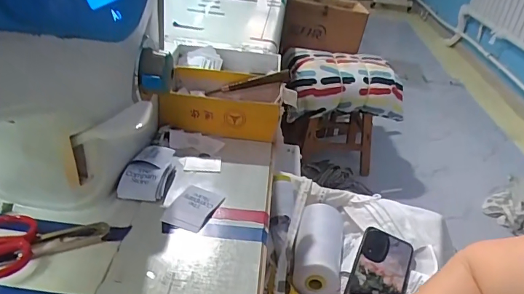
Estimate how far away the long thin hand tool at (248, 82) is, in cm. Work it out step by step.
Opposite edges: (206, 95), (290, 74)
Physical size parallel to the image plane: about 11.4 cm
Size in the image = sqrt((290 - 206)^2 + (95 - 74)^2) = 87 px
Focal length: about 420 px
Distance from the camera = focal length * physical size / size in the image = 420 * 11.4 / 87 = 55.0 cm
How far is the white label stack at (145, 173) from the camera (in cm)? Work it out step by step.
Opposite edges: (121, 173), (174, 173)
Physical size parallel to the image plane: about 5.4 cm
Size in the image = 174 - 121 = 53 px
Distance from the camera = focal length * physical size / size in the image = 420 * 5.4 / 53 = 42.8 cm
